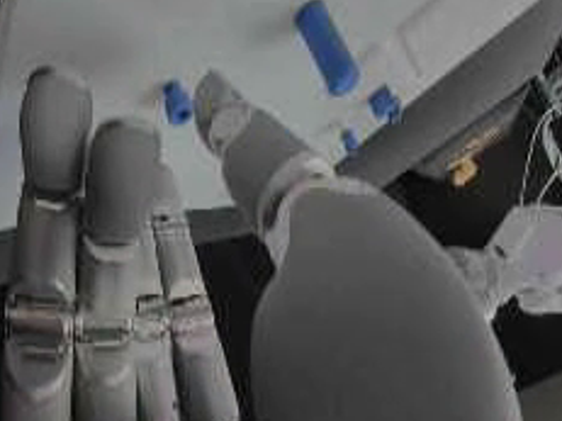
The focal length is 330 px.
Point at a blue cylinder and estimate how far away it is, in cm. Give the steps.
Position in the image: (312, 20)
Opposite edges: (306, 5), (348, 90)
Apparent size = √((348 - 306)² + (90 - 5)²) = 95 px
True size ≈ 4.1 cm
Distance = focal length × true size / apparent size = 330 × 4.1 / 95 = 14.2 cm
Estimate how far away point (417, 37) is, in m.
0.219
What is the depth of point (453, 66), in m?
0.305
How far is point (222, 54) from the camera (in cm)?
15.8
